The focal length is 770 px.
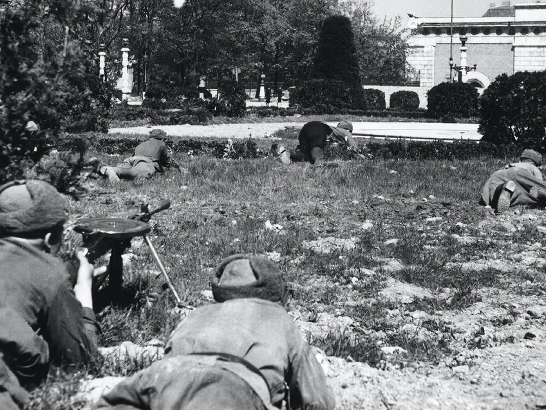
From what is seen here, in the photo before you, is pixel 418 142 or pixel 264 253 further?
pixel 418 142

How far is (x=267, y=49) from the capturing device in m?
52.7

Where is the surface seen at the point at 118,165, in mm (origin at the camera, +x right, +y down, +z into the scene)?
(-2407, -622, 12142)

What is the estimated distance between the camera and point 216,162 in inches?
530

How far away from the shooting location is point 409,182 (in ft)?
36.5

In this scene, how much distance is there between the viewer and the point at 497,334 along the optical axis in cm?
518

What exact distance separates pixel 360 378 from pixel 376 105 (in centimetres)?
4033

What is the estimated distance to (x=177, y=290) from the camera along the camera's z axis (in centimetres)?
567

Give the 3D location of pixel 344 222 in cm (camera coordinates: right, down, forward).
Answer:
(81, 20, 867)

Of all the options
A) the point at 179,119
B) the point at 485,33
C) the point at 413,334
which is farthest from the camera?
the point at 485,33

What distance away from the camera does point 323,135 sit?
13.8 metres

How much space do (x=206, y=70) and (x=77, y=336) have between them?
146 ft

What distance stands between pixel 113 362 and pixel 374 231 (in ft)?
15.0

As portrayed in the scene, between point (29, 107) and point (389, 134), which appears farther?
point (389, 134)

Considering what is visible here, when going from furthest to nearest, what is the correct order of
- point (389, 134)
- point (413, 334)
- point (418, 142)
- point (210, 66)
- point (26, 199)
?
point (210, 66), point (389, 134), point (418, 142), point (413, 334), point (26, 199)

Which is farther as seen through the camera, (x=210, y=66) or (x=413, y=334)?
(x=210, y=66)

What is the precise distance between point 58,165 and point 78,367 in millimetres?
1180

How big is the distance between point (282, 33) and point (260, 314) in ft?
161

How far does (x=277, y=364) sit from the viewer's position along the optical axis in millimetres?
3289

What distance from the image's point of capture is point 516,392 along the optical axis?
13.5 ft

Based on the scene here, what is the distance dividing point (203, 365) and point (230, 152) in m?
12.1

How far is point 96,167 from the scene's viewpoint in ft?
16.0

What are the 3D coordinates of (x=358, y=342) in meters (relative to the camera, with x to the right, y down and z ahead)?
(0.54, 0.87, 4.82)
